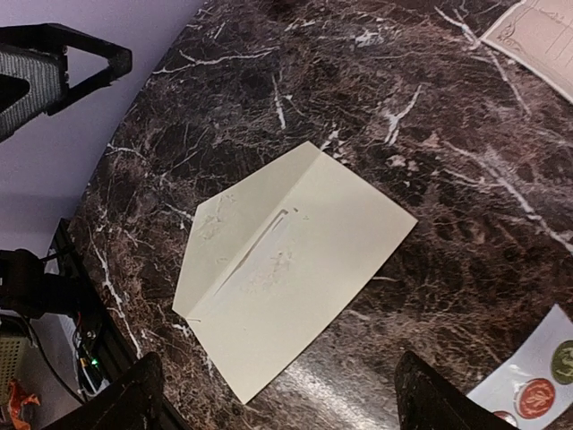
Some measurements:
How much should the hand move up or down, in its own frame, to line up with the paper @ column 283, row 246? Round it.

5 cm down.

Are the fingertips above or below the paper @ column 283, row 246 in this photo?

Below.

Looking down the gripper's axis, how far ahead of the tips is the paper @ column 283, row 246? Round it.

17 cm.

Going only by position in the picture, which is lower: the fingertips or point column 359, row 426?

Point column 359, row 426.

